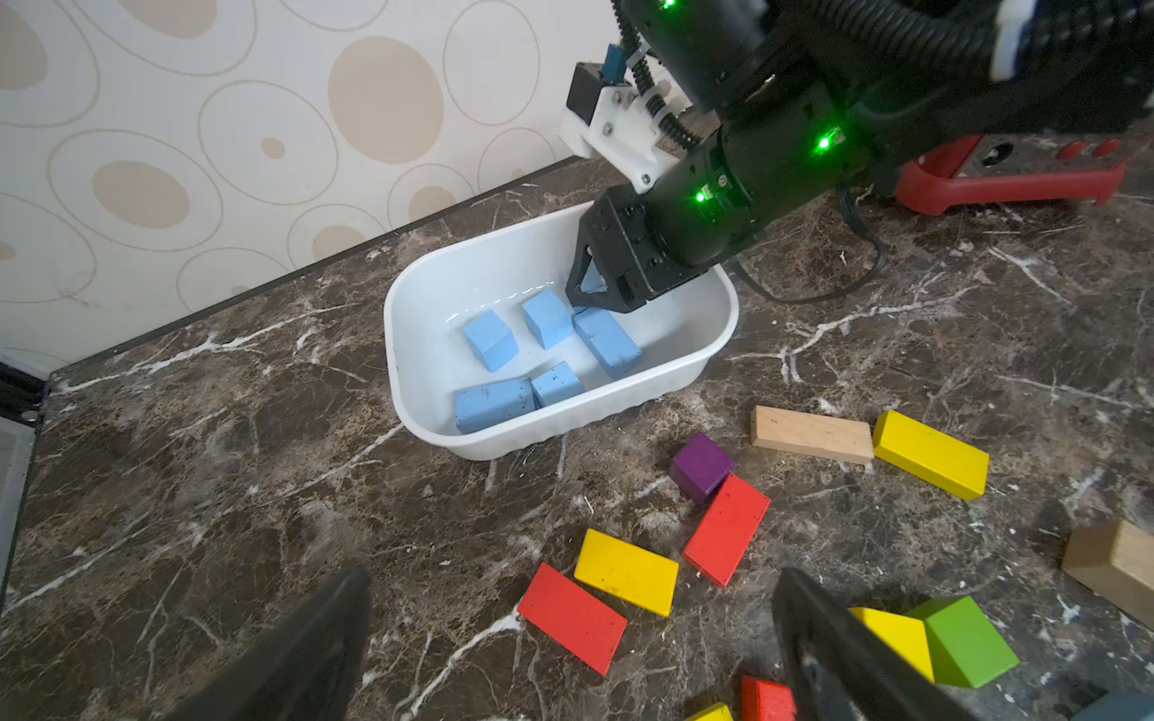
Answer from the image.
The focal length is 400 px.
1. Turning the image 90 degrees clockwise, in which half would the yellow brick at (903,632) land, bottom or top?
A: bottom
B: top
A
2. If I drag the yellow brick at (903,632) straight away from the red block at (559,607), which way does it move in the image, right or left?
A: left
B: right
B
